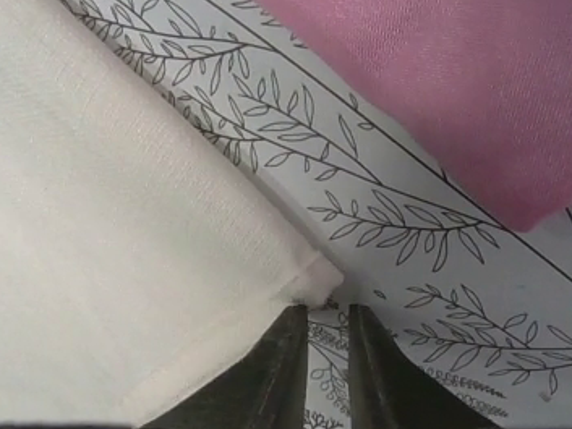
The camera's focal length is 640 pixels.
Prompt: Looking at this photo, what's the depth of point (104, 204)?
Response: Point (104, 204) sits about 16.9 centimeters away.

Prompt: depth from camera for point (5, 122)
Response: It's roughly 16.9 centimeters from the lens.

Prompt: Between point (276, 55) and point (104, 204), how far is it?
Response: My estimate is 6.7 centimeters.

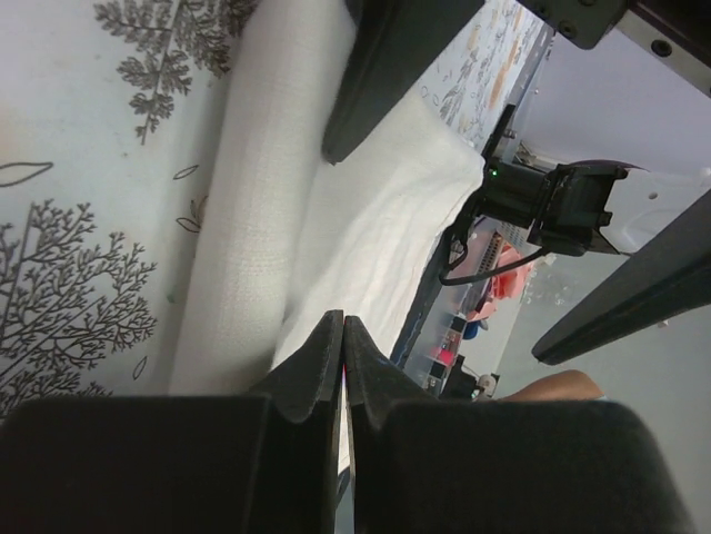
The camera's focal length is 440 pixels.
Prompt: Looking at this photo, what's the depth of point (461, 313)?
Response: Point (461, 313) sits about 101.5 centimeters away.

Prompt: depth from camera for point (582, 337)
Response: It's roughly 11.1 centimeters from the lens.

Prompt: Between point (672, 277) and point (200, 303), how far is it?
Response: My estimate is 10.5 centimeters.

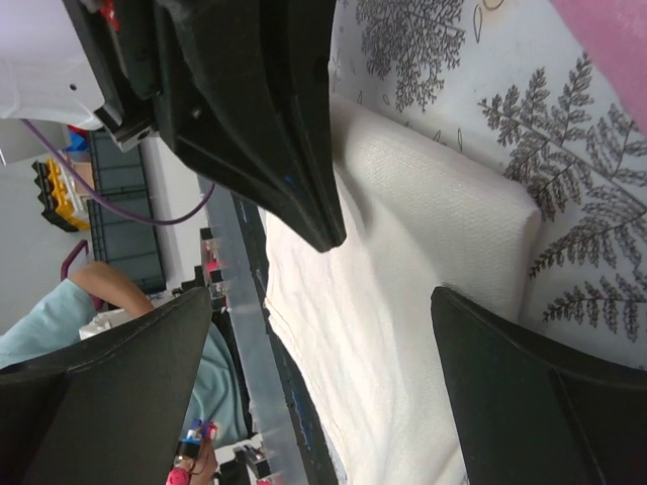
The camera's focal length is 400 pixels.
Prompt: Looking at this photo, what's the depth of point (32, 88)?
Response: Point (32, 88) sits about 37.0 centimeters away.

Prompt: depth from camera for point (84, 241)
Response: It's roughly 234.7 centimeters from the lens.

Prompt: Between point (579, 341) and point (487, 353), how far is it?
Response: My estimate is 2.6 centimeters.

